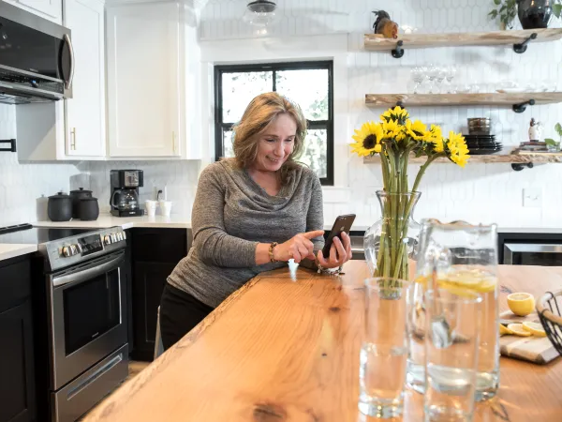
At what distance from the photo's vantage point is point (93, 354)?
2.91 metres

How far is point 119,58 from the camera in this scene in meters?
3.74

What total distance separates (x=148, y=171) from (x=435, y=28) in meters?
2.26

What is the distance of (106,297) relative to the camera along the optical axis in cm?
308

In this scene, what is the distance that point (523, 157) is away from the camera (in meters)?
3.43

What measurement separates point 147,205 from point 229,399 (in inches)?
125

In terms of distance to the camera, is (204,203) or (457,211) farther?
(457,211)

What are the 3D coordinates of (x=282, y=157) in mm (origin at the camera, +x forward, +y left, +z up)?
(1869, -5, 182)

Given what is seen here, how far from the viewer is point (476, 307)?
2.12 feet

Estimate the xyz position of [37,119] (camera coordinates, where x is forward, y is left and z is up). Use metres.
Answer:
(3.34, 1.49, 0.56)

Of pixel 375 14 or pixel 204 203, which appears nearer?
pixel 204 203

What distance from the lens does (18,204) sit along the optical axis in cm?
348

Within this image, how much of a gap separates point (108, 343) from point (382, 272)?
7.36 ft

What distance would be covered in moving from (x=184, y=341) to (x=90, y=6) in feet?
10.3

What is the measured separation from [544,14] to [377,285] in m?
3.32

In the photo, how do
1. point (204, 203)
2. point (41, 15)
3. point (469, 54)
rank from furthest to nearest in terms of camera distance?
point (469, 54) > point (41, 15) > point (204, 203)

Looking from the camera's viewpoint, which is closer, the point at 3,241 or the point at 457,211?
the point at 3,241

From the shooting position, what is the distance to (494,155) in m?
3.47

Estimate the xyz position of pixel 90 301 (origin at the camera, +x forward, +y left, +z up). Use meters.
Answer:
(2.91, 1.01, -0.48)

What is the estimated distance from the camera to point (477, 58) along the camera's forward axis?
145 inches

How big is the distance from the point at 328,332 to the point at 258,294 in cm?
34

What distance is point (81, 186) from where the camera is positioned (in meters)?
4.11

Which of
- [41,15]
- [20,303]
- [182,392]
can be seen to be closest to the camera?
[182,392]
